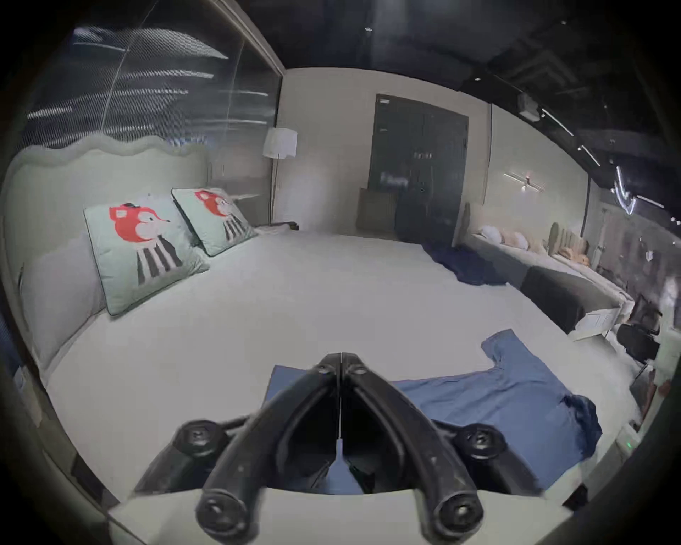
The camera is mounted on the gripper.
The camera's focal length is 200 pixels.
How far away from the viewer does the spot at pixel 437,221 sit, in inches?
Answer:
110.0 in
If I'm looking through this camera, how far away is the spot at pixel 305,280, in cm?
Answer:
66.7 cm
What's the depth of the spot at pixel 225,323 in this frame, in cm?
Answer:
42.2 cm
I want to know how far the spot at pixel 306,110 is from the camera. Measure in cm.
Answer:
223.9 cm
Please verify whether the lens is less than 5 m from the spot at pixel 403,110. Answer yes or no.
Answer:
Yes
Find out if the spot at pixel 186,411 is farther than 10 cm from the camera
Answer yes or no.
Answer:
Yes
